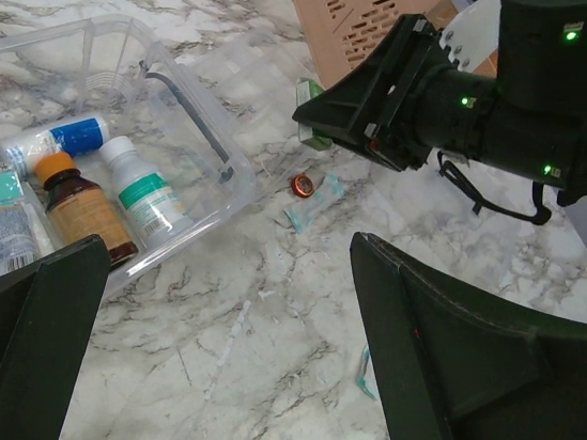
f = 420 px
If this photo were printed across a two-page spread, which page would the medicine kit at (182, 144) be on, left or right? Answer: Left
To check whether a tray fits between them, you run a ruler from the medicine kit toward the brown bottle at (79, 210). Which way in the picture does it point, left or right? Answer: Left
